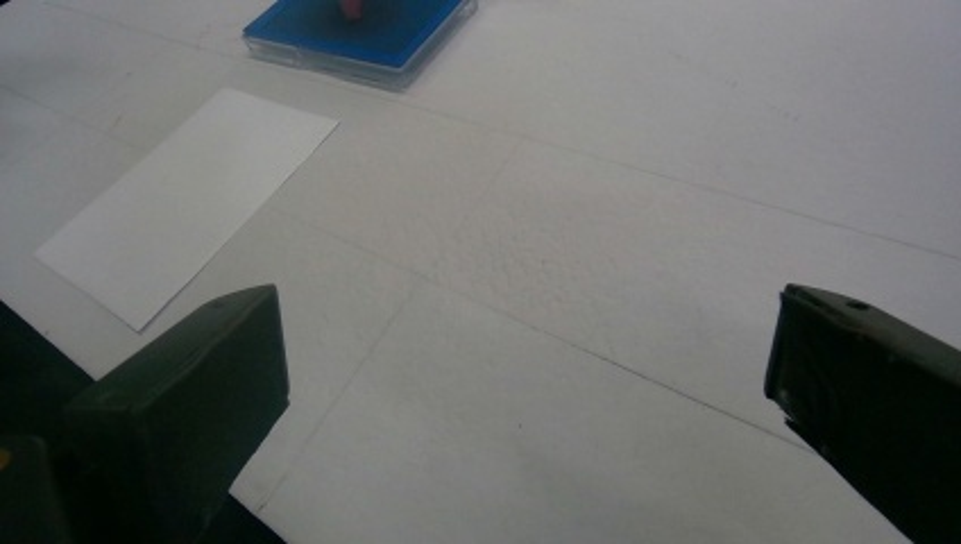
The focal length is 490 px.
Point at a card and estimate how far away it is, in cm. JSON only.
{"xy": [189, 205], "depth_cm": 26.8}
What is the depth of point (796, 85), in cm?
24.1
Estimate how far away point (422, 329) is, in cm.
20.0
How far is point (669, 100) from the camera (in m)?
0.25
